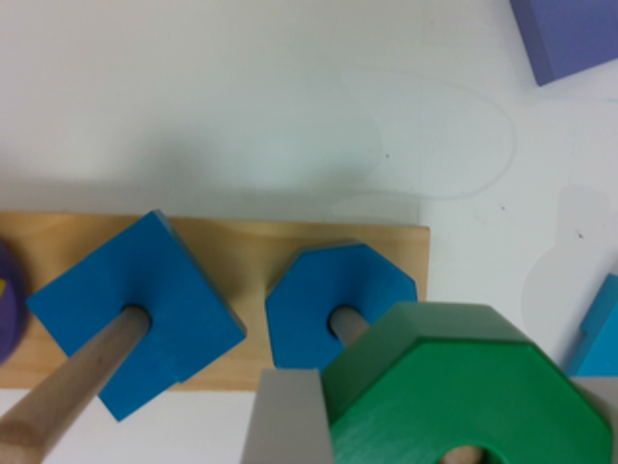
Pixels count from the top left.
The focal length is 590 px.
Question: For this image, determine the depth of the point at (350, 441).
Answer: 11.0 centimetres

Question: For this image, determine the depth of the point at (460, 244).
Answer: 32.2 centimetres

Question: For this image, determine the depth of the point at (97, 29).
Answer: 30.2 centimetres

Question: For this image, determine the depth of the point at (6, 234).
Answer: 28.6 centimetres

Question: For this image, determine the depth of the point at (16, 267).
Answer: 28.1 centimetres

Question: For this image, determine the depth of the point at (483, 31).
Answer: 31.4 centimetres

